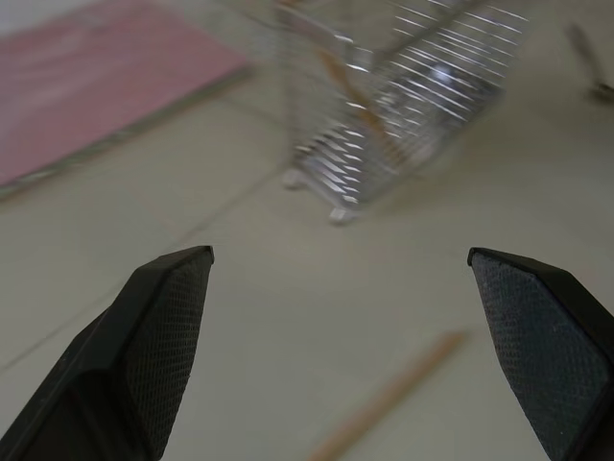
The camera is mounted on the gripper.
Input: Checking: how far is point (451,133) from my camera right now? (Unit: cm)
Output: 35
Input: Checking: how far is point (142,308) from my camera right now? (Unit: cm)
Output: 6
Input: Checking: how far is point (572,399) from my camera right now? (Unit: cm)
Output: 6
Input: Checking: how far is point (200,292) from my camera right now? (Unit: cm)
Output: 9
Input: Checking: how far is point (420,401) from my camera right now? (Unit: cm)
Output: 23
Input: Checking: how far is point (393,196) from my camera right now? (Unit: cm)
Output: 32
